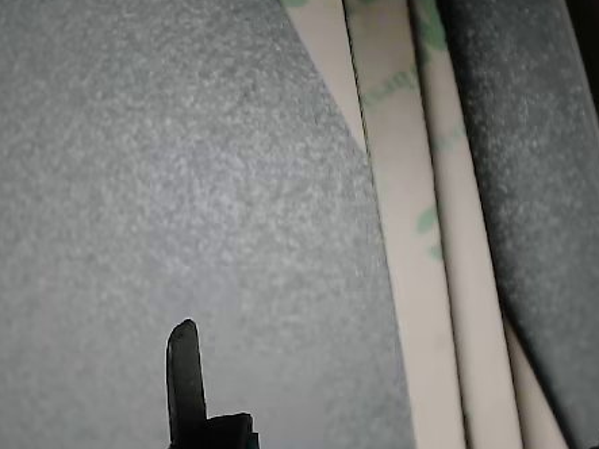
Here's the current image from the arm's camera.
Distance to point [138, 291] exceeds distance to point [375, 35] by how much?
Point [138, 291] is 0.055 meters farther back.
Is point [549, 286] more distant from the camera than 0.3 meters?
no
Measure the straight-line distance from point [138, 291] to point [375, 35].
Somewhere around 0.087 meters.
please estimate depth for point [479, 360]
About 0.190 meters from the camera.
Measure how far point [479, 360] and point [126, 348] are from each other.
Looks like 0.083 meters.
